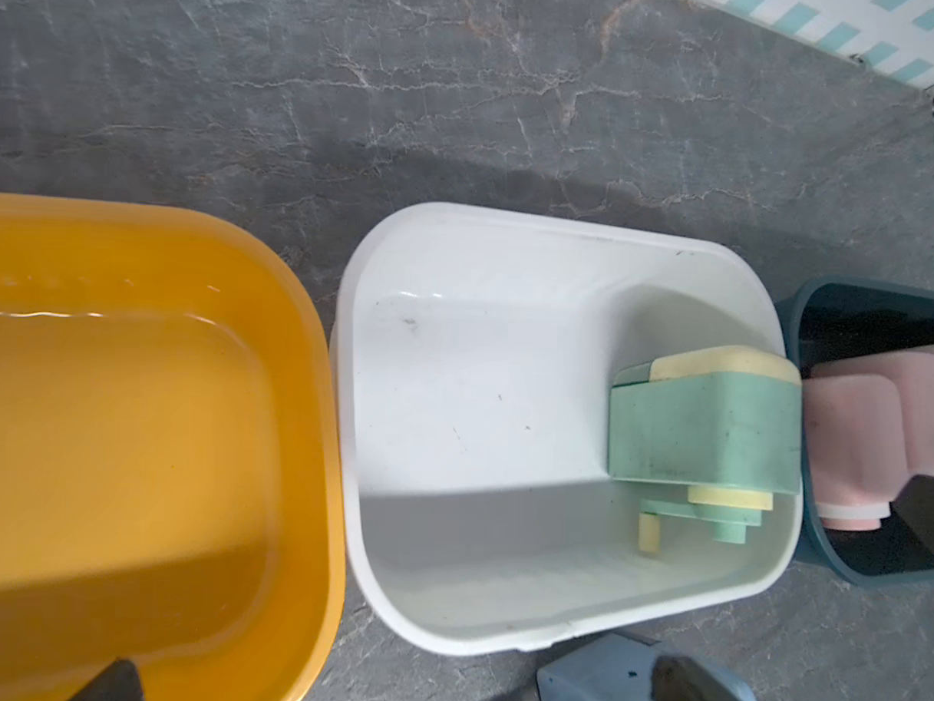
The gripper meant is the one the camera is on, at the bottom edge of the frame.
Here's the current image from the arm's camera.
remaining fingertip advance to the white bin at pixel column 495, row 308? I need it in centimeters. Format: JSON
Answer:
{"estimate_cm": 20.8}
gripper to the white bin: go left or go right? Format: JSON
Answer:
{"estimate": "right"}
